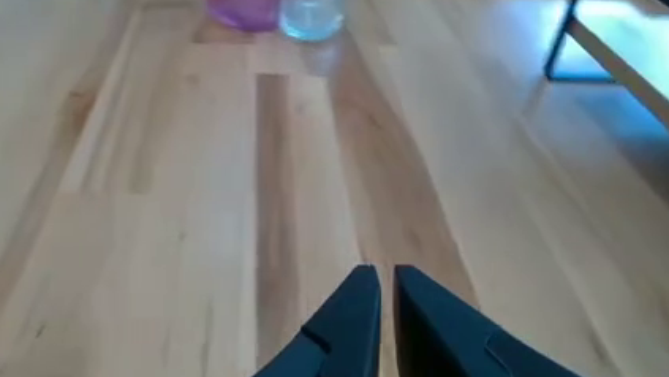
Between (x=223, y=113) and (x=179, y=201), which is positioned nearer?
(x=179, y=201)

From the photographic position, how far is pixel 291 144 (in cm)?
27.4

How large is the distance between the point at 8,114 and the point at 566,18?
340mm

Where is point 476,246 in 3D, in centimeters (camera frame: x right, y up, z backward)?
(6.4, -2.6, -22.8)

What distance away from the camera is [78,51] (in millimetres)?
329

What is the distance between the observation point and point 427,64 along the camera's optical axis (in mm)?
362

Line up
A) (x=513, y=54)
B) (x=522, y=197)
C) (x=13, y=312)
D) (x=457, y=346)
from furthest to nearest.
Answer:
(x=513, y=54), (x=522, y=197), (x=13, y=312), (x=457, y=346)

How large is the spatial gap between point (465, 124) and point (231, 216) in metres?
0.154

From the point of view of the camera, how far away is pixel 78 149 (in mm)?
254

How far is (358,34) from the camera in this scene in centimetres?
38.8

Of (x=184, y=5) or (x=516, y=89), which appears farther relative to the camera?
(x=184, y=5)

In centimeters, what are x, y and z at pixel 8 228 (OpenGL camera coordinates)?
(-13.4, -1.7, -21.1)

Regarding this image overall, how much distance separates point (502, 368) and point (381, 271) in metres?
0.151

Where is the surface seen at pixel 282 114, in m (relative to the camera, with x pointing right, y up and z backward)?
(-0.030, 0.042, -0.295)

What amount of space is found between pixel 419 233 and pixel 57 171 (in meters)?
0.170

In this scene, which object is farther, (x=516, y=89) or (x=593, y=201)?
(x=516, y=89)

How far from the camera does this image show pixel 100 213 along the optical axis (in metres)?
0.222

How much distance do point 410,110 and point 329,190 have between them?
9.4 cm

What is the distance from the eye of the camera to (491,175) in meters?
0.269

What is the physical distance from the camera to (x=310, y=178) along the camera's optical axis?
0.832ft

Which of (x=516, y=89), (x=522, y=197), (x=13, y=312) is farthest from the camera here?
(x=516, y=89)

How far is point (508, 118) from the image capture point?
0.315 meters

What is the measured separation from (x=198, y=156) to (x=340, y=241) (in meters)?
0.089
